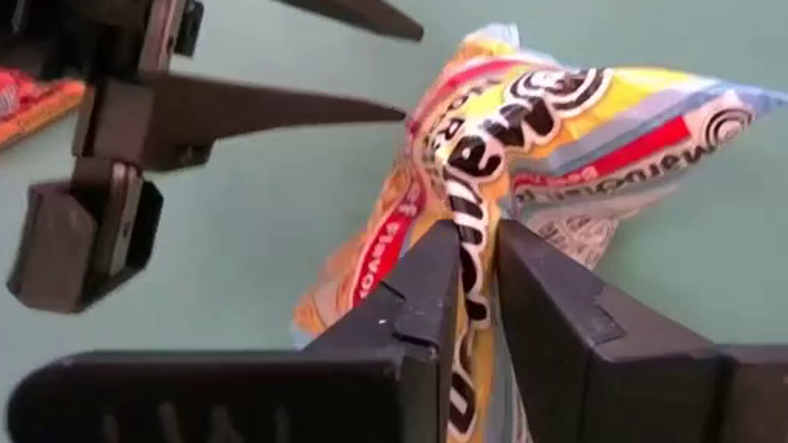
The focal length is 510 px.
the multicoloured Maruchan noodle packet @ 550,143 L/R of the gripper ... Right.
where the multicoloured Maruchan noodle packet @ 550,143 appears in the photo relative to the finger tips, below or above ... Above.
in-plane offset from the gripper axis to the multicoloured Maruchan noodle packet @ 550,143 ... Right: 0.013m; up: 0.022m.
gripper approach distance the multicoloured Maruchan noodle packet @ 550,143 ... 0.008m.
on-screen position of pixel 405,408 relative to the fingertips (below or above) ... Below.
